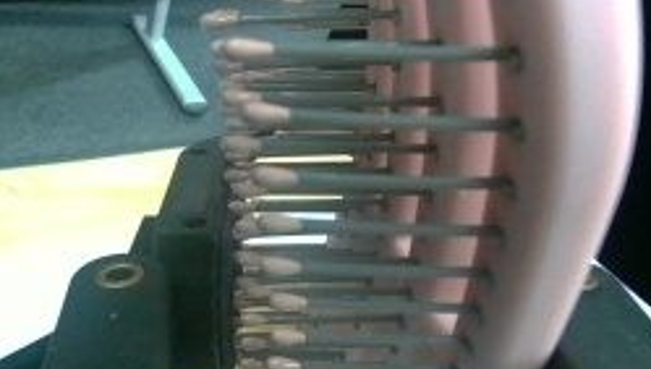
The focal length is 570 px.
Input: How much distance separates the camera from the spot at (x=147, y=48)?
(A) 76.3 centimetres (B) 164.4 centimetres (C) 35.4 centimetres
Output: B
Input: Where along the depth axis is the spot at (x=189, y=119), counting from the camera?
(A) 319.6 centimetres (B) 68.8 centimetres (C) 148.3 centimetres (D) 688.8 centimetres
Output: C
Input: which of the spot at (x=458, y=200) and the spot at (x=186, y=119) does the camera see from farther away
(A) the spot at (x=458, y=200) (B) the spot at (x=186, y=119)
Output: B
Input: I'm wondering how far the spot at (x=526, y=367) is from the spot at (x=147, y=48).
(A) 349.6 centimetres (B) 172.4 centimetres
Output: B
